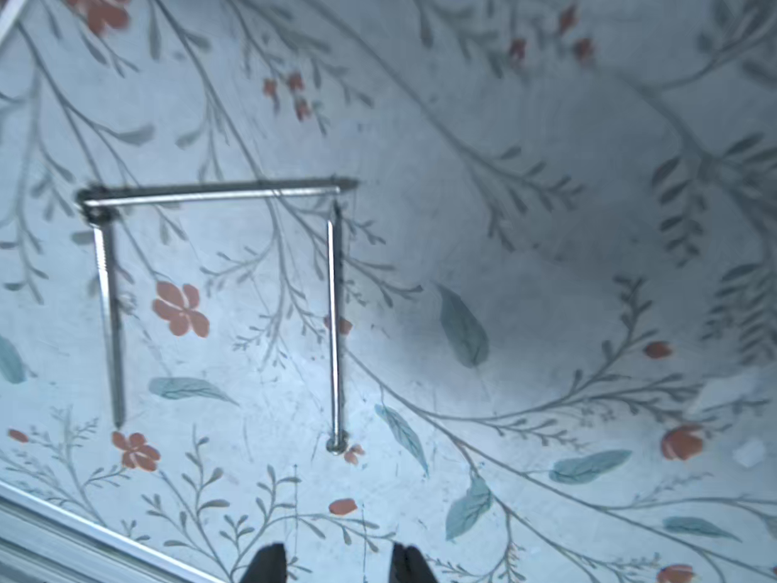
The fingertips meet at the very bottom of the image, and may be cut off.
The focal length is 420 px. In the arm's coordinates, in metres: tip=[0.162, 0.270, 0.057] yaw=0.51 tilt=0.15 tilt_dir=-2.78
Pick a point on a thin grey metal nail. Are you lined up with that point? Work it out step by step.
Thin grey metal nail: pixel (337, 443)
Spot straight below the gripper: (368, 423)
Offset right in the image ≈ -0.010 m
Offset up in the image ≈ -0.008 m
Image right, in the arm's axes = (cos(yaw), sin(yaw)) = (cos(0.51), sin(0.51)) = (0.873, 0.488)
Image up, in the arm's axes = (-sin(yaw), cos(yaw)) = (-0.488, 0.873)
Move = offset right · image right + offset up · image up = -0.010 · (0.873, 0.488) + (-0.008) · (-0.488, 0.873) = (-0.005, -0.012) m
Goal = tip + move = (0.162, 0.270) + (-0.005, -0.012) = (0.157, 0.258) m
Distance to move = √((-0.005)² + (-0.012)²) = 0.013 m
Lined up (within 0.02 m)? 0.013 < 0.02, so yes
